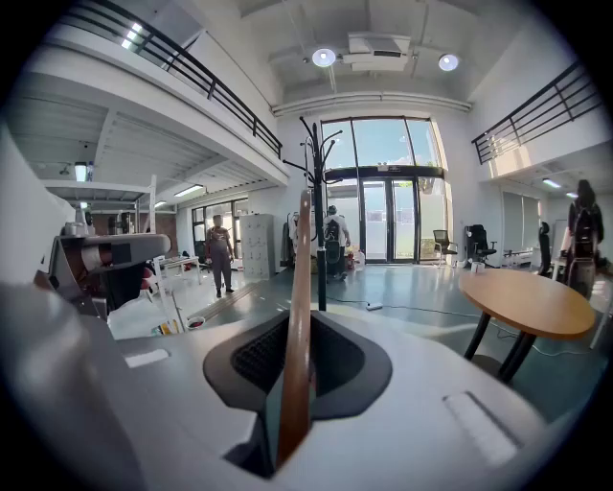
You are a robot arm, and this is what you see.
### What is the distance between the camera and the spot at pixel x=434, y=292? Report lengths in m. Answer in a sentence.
The camera sees the spot at pixel x=434, y=292 at a depth of 1.87 meters.

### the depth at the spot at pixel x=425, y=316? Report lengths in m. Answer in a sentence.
The spot at pixel x=425, y=316 lies at roughly 1.35 meters from the camera.

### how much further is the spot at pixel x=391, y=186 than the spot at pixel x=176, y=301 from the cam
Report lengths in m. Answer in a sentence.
Behind the spot at pixel x=176, y=301, at a greater camera distance, sits the spot at pixel x=391, y=186, by 1.21 meters.

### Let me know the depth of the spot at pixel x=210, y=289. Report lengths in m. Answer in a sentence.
The spot at pixel x=210, y=289 sits 3.11 meters from the camera.

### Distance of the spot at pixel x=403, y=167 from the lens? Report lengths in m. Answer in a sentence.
The distance from the camera to the spot at pixel x=403, y=167 is 3.32 meters.

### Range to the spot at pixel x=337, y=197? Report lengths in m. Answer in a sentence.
The depth of the spot at pixel x=337, y=197 is 3.96 meters.

